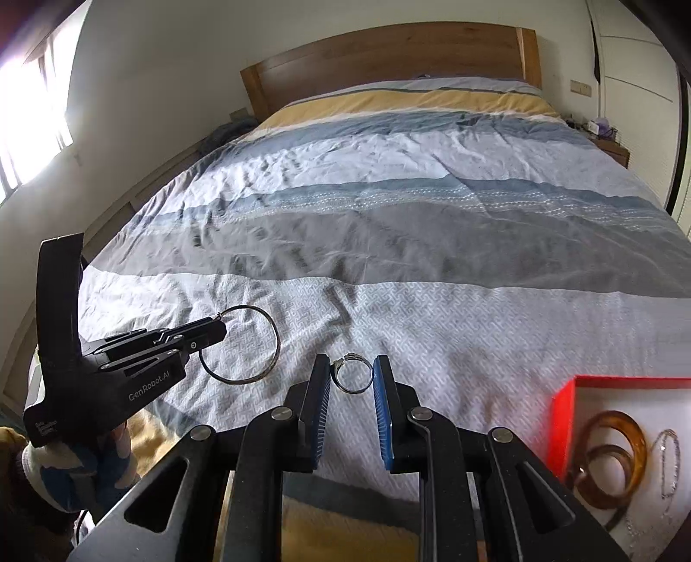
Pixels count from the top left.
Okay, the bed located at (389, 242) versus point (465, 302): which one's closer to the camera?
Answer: Point (465, 302)
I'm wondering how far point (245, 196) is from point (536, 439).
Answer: Approximately 62.8 centimeters
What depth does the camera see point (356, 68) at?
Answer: Approximately 112.9 centimeters
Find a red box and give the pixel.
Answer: (562, 415)
